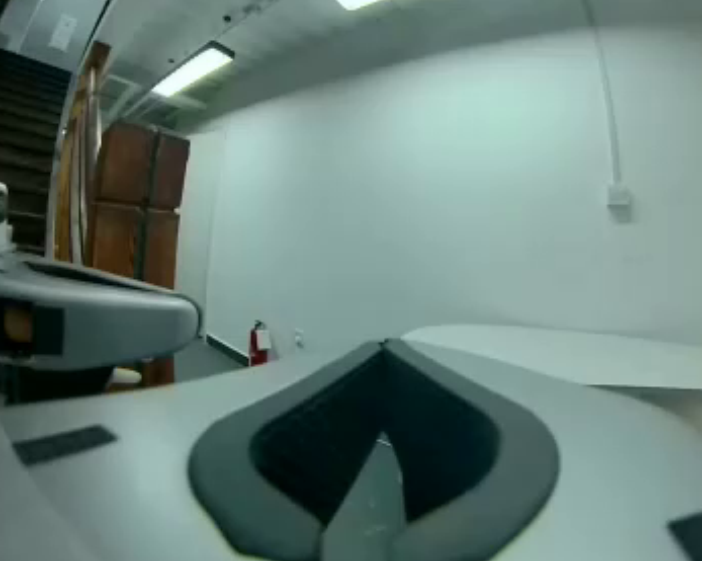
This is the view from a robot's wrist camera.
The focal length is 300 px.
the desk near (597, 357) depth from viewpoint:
84 centimeters.
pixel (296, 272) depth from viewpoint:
211 centimeters.
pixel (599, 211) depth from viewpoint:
99 centimeters.
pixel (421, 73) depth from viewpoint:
140 centimeters.
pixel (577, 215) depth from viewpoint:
105 centimeters.
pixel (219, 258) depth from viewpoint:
276 centimeters.
